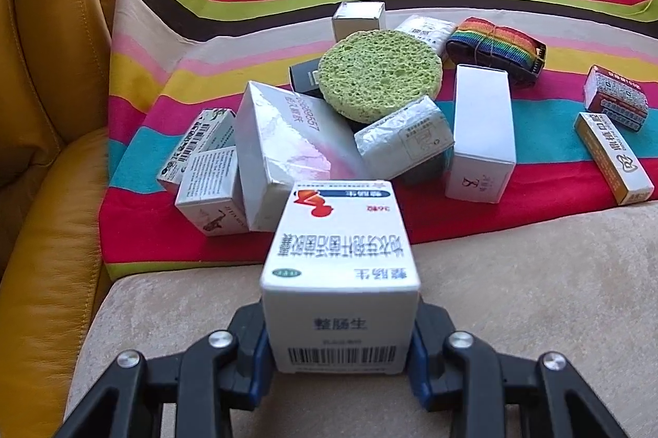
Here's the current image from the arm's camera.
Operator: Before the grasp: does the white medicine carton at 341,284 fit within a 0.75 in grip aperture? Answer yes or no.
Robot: No
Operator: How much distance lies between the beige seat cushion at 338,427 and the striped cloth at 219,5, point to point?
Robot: 19.2 in
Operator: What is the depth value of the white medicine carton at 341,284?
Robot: 3.0 in
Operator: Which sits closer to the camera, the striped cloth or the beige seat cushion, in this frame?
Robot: The beige seat cushion
